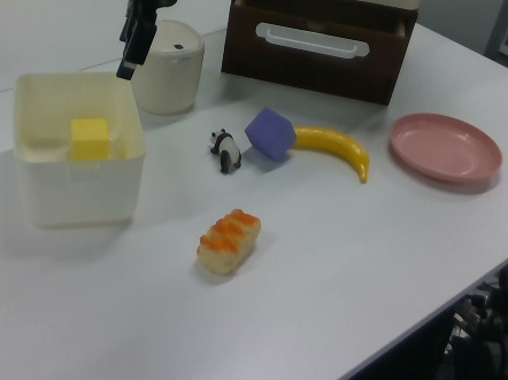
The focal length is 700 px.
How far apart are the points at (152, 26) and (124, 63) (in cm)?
7.4
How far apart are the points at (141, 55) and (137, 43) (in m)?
0.02
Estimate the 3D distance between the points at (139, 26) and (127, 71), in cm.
8.2
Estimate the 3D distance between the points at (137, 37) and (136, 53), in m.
0.03
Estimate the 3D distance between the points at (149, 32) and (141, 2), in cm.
4.3
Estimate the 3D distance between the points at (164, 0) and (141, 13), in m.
0.03
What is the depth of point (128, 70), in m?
0.95
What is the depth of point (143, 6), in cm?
90.9
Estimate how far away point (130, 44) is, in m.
0.90
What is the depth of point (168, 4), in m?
0.91
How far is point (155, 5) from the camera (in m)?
0.91
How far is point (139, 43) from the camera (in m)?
0.90
